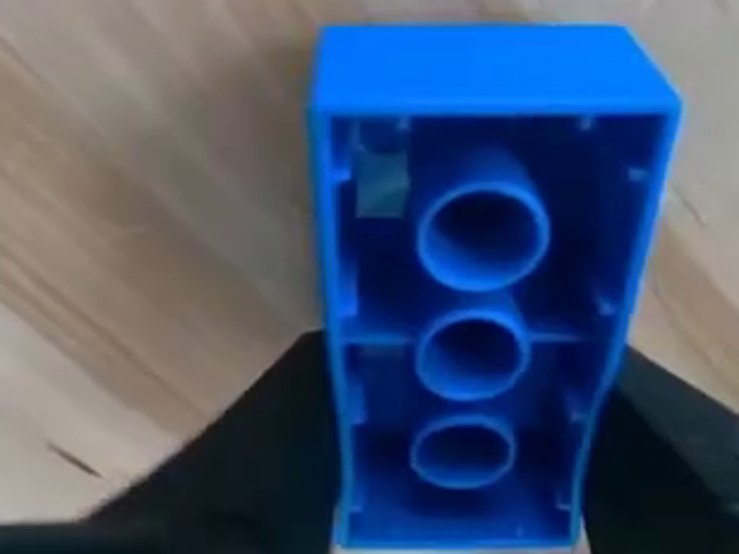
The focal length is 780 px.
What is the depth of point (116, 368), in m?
0.122
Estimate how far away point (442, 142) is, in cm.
7.7
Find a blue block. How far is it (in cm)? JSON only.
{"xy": [490, 128], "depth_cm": 7.7}
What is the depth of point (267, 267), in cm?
11.0
